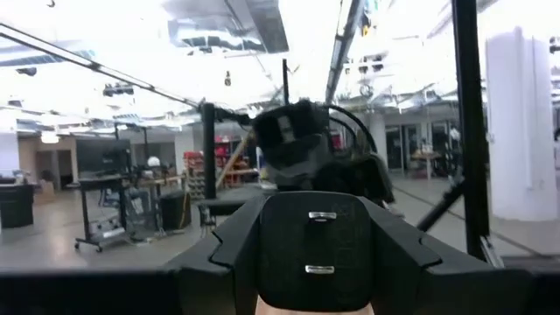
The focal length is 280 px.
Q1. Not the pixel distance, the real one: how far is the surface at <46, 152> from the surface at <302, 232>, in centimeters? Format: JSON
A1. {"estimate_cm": 627.1}

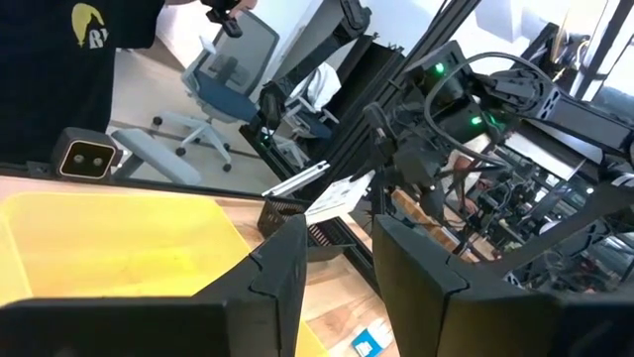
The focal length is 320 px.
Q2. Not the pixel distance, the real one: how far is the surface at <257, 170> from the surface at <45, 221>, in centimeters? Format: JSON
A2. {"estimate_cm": 272.8}

